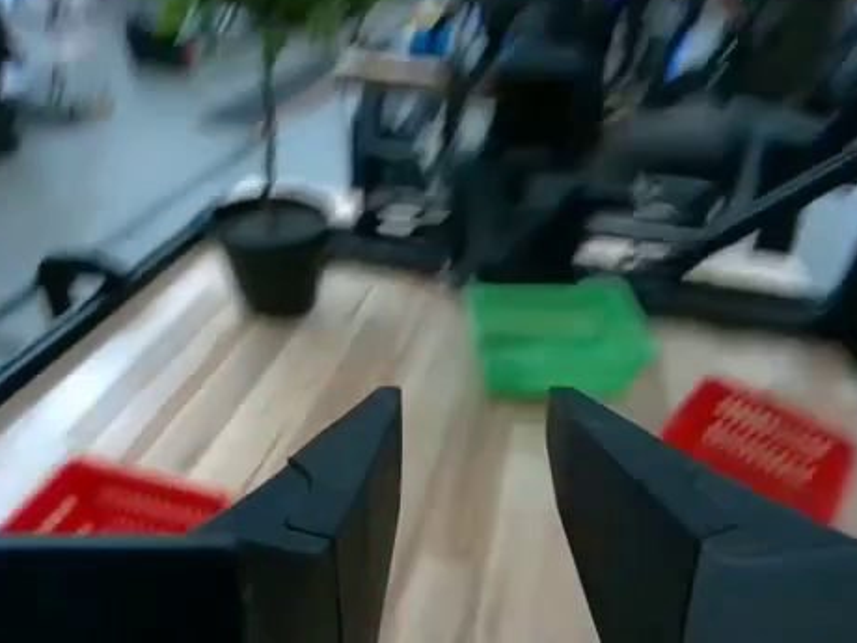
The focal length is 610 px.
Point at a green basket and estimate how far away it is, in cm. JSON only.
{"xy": [563, 336], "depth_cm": 58.0}
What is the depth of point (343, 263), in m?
0.740
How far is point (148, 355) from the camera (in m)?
0.576
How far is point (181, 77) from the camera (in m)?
4.184
